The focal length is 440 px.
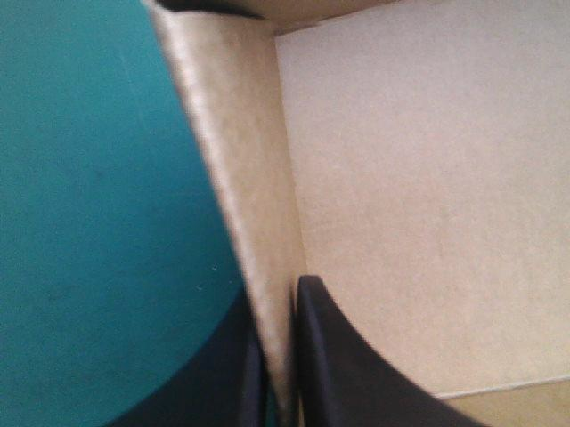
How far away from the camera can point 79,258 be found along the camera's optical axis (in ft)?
0.770

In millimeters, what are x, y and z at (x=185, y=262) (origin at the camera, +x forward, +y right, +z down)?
(229, -50, 37)

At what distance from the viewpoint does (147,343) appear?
0.774 feet

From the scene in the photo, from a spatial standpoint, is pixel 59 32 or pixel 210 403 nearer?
pixel 210 403

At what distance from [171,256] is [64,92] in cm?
10.0

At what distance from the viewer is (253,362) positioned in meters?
0.076

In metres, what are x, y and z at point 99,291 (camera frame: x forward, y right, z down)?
(0.235, -0.097, 0.053)

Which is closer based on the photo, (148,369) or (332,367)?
(332,367)

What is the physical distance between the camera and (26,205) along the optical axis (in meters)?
0.236

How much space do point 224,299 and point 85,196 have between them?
9.0 centimetres

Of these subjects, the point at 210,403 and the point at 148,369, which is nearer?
the point at 210,403

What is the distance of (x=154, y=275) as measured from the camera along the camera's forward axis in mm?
231

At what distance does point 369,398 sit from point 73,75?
0.217 meters

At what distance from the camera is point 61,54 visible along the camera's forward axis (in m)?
0.224

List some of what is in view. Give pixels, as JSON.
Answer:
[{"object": "tray floor", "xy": [419, 178]}]

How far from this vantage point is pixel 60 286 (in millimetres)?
238

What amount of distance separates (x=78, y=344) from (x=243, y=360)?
201mm

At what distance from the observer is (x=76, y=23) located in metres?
0.221
